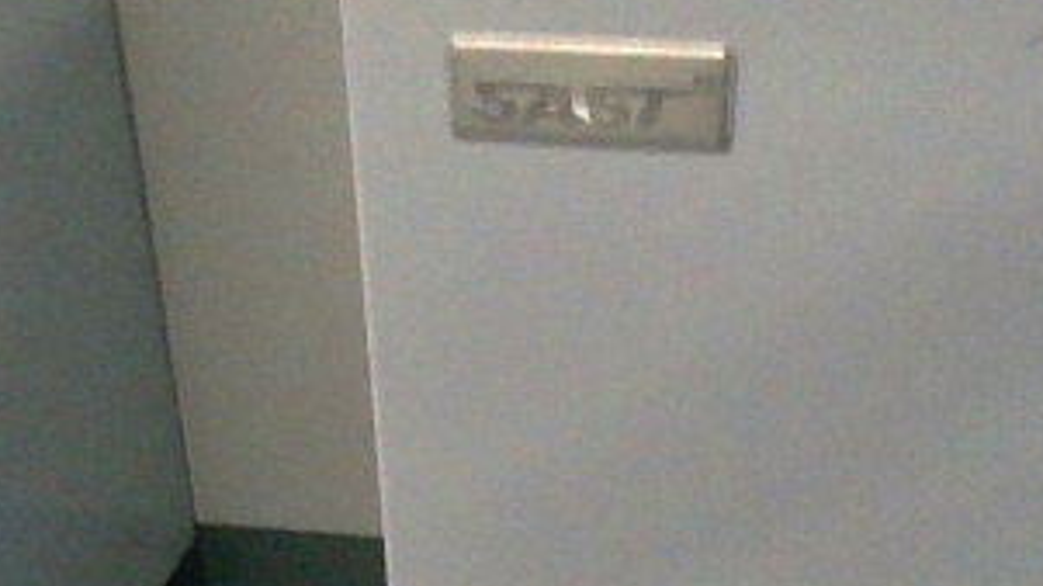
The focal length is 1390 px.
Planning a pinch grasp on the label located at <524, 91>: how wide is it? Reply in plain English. The label located at <524, 91> is roughly 2.5 cm across.
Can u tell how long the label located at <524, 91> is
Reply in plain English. The longest measurement of the label located at <524, 91> is around 6.9 cm.
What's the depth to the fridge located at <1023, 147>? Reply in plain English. The fridge located at <1023, 147> has a depth from the camera of 33.0 cm.
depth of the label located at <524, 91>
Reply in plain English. From the lens, the label located at <524, 91> is about 34.5 cm away.
